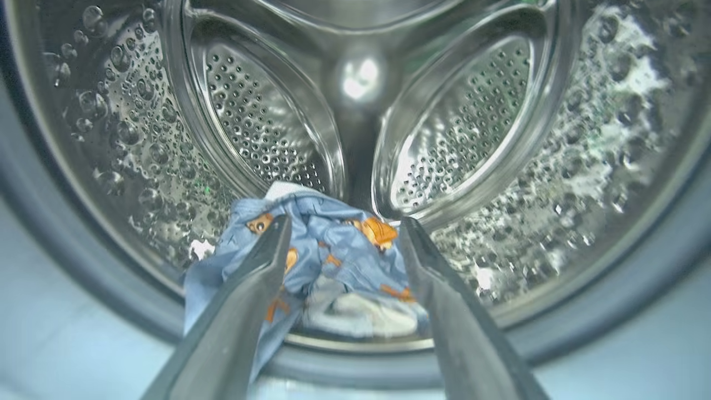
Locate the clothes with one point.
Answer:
[333, 249]

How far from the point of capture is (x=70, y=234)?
0.159 m

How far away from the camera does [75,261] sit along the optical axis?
156mm
